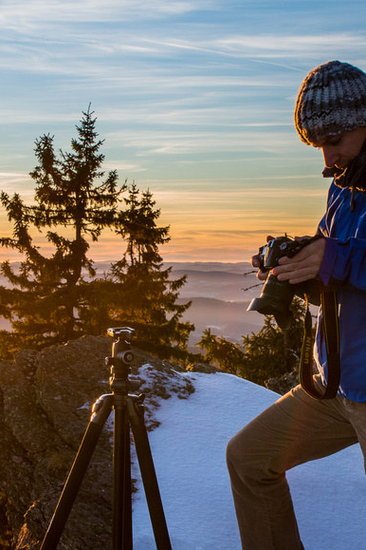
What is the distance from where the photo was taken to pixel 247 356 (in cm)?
2981

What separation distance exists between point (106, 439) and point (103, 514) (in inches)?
39.4

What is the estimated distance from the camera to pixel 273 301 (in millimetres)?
3000

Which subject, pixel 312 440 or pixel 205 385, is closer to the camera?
pixel 312 440

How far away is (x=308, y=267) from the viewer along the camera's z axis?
9.31 feet

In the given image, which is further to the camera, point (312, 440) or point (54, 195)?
point (54, 195)

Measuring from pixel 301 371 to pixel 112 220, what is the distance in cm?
2521

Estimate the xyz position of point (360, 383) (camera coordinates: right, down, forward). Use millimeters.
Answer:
(797, 485, 2884)

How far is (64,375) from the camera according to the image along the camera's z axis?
23.7ft

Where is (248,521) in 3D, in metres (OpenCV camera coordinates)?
(0.36, 1.35, 3.54)

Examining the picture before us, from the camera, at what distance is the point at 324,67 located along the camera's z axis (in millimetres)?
2990

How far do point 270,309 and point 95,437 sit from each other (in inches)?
46.0

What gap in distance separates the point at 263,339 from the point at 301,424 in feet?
87.1

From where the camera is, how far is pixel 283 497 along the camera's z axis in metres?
3.52

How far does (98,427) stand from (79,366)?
4.01 metres

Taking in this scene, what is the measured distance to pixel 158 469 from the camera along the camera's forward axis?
542 centimetres

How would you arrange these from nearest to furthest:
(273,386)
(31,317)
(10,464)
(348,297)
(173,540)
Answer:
(348,297), (173,540), (10,464), (273,386), (31,317)

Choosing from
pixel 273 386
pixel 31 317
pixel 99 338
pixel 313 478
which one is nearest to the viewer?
pixel 313 478

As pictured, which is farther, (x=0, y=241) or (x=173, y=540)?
(x=0, y=241)

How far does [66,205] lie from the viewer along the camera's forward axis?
28048 millimetres

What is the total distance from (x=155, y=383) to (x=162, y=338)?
2135 cm

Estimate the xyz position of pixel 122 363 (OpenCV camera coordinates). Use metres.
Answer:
(-0.32, 0.47, 3.46)

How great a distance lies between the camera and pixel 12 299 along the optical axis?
26964 mm
